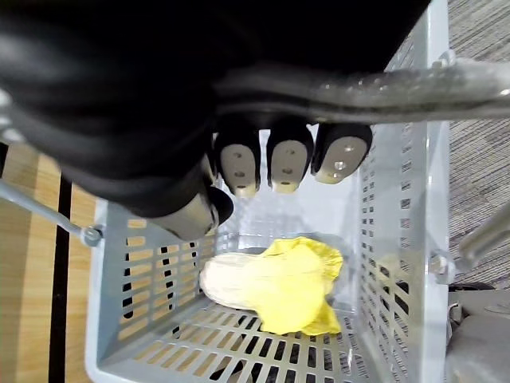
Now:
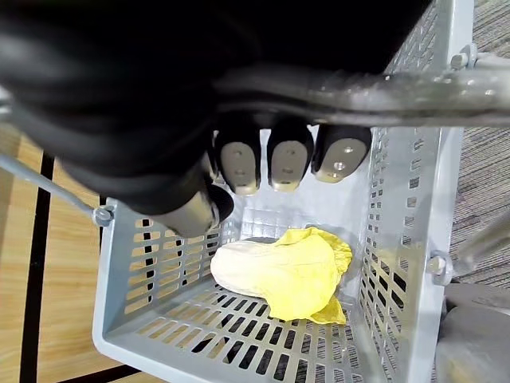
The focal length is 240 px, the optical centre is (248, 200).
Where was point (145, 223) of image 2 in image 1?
hidden
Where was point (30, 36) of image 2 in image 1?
on the gripper
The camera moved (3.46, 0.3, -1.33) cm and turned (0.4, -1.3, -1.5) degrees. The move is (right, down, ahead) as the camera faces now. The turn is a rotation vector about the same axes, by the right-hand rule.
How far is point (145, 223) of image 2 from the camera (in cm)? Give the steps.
In image 1: hidden, so can't triangulate
Estimated depth ~ 27.5 cm
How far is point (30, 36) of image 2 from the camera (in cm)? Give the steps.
In image 1: it moves with the camera, so can't triangulate
Estimated depth ~ 3.6 cm
